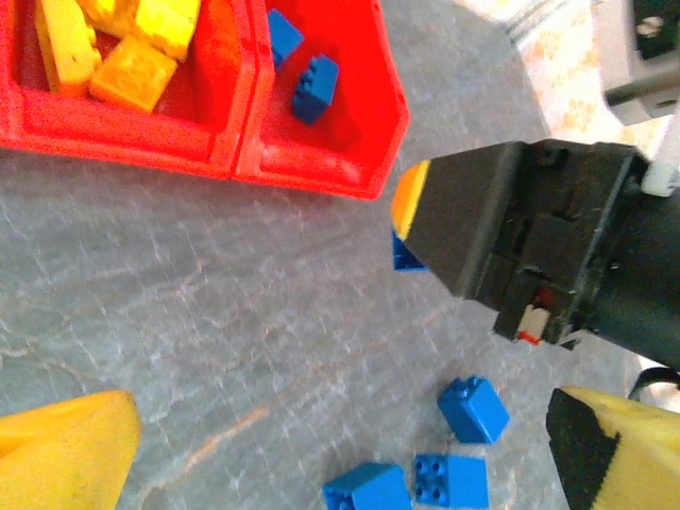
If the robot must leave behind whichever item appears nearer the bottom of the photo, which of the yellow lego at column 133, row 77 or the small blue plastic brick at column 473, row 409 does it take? the yellow lego
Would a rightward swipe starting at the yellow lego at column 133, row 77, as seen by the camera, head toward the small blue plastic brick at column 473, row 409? yes
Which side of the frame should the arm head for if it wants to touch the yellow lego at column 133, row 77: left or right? left
